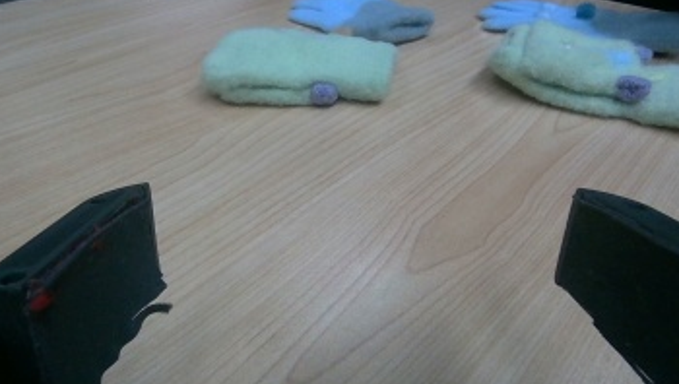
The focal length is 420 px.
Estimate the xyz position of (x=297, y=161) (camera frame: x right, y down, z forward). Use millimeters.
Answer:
(-21, -15, 206)

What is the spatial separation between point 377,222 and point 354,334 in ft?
0.172

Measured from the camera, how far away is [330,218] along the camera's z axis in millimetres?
178

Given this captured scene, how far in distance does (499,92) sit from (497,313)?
16.0 centimetres

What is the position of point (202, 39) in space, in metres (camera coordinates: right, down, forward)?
(-0.107, -0.119, 0.321)

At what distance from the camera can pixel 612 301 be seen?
0.265 ft

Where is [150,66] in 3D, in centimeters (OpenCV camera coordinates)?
(-13.1, -8.7, 28.4)

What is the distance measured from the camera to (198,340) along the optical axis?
0.439ft

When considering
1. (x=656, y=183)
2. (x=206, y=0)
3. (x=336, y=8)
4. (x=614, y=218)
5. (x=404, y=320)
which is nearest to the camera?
(x=614, y=218)

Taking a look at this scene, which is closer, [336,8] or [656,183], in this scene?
[656,183]

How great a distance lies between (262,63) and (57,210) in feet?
0.429

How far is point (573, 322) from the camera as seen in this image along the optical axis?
143 mm

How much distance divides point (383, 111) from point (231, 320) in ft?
0.490

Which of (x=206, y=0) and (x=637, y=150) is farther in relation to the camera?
(x=206, y=0)

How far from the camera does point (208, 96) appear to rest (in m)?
0.254

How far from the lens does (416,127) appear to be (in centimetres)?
23.0

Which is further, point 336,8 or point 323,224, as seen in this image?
point 336,8

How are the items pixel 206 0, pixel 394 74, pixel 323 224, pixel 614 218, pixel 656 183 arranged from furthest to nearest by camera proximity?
pixel 206 0 > pixel 394 74 > pixel 656 183 > pixel 323 224 > pixel 614 218

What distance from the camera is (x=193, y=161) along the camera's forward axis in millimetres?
205

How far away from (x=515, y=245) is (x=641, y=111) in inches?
5.12

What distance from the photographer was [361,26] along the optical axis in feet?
0.997

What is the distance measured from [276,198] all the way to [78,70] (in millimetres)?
200

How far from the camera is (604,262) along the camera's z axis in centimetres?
8.1
